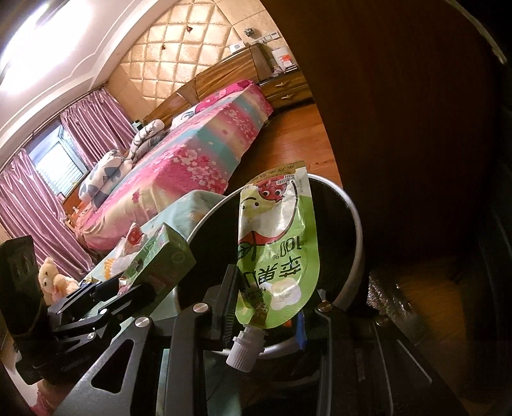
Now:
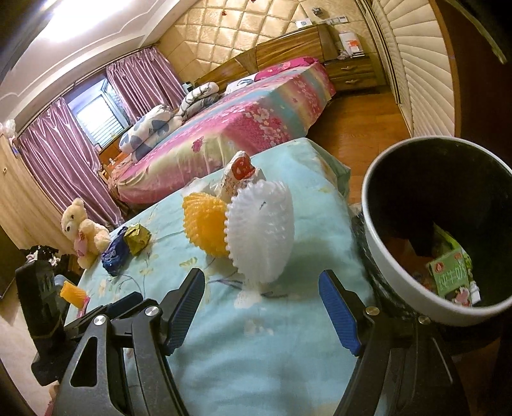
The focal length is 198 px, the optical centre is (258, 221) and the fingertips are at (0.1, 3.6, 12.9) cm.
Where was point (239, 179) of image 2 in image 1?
[133, 244]
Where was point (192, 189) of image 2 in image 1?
[118, 250]
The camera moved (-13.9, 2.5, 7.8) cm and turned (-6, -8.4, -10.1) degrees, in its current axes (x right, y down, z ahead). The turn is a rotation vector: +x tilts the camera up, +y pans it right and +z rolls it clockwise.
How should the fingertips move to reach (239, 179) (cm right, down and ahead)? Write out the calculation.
Match in image 1: (133, 244)
Lens distortion: too large to triangulate
Depth by eye ≈ 22.2 cm
Right of the camera = (x − centre x) × depth ÷ focal length = (239 − 258) × 22.2 ÷ 198 = -2.1 cm
Down from the camera = (y − centre y) × depth ÷ focal length = (179 − 221) × 22.2 ÷ 198 = -4.7 cm
Offset = (right, down, depth) − fingertips = (-2.1, -4.7, 22.2) − (0.1, 3.6, 12.9) = (-2.2, -8.3, 9.3) cm
Between the fingers? no
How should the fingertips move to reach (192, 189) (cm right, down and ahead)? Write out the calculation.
Match in image 1: (118, 250)
Lens distortion: too large to triangulate
Depth by eye ≈ 30.7 cm
Right of the camera ≈ -10.7 cm
Down from the camera ≈ -5.1 cm
Offset = (right, down, depth) − fingertips = (-10.7, -5.1, 30.7) − (0.1, 3.6, 12.9) = (-10.8, -8.7, 17.8) cm
Between the fingers? no
